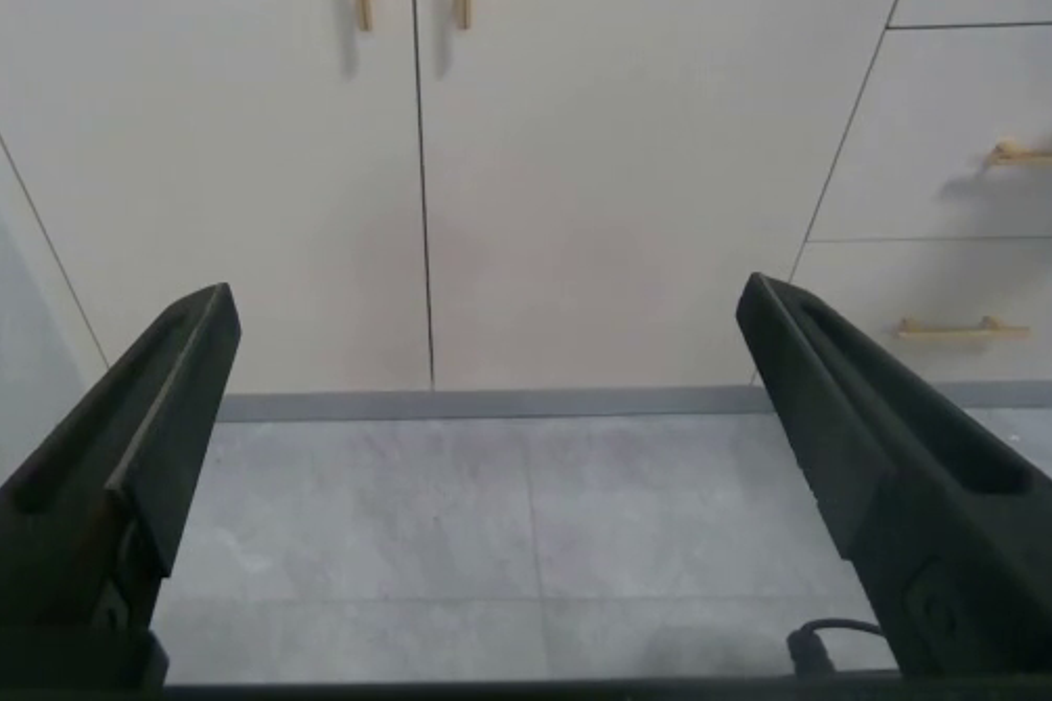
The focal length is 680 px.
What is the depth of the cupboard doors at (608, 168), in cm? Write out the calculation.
True size: about 41.9 cm
Opposite edges: (425, 168), (831, 168)
Size in pixels = 831 - 425 = 406 px
Distance = focal length * true size / size in pixels = 680 * 41.9 / 406 = 70.2 cm
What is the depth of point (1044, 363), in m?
0.921
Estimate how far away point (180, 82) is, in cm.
62.0
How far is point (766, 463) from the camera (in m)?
0.946
